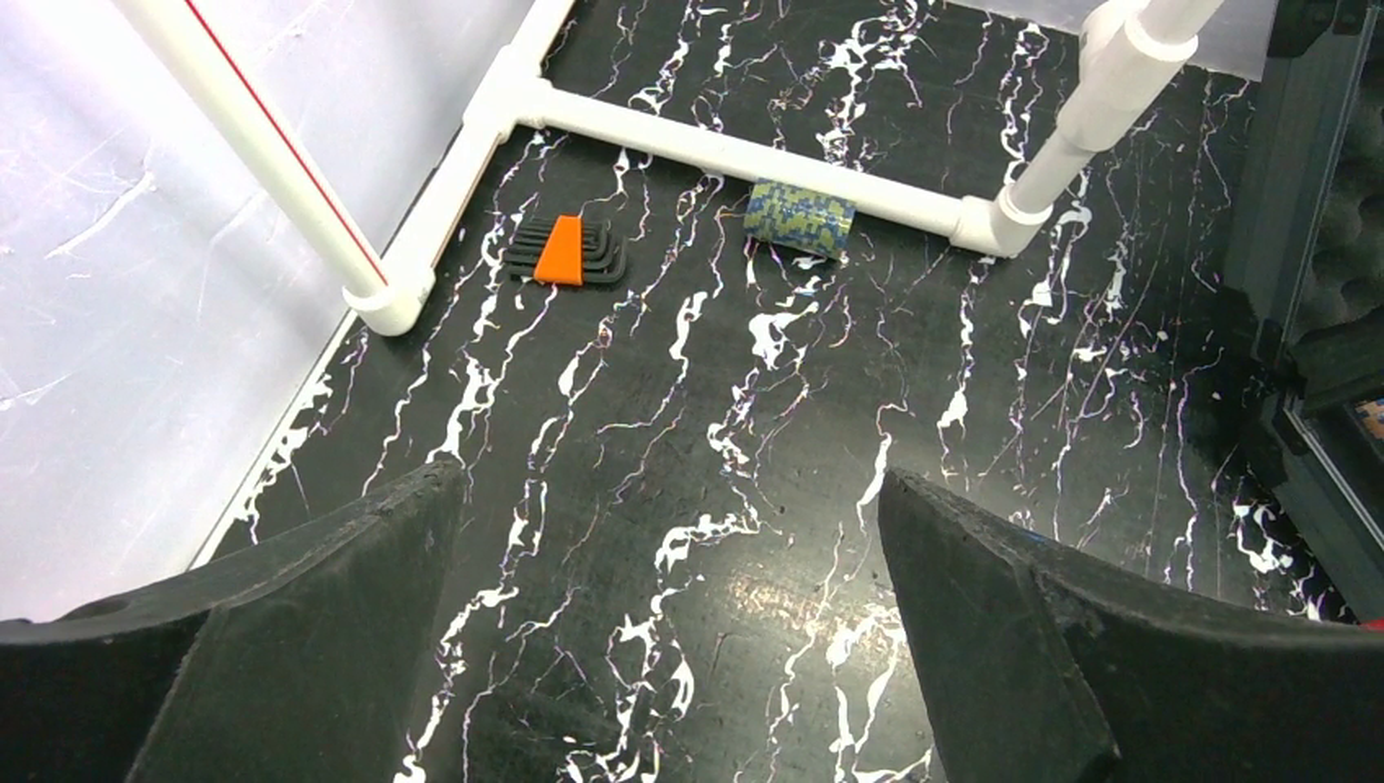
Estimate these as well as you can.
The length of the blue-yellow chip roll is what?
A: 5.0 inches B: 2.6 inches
B

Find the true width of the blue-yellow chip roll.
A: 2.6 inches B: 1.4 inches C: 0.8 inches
B

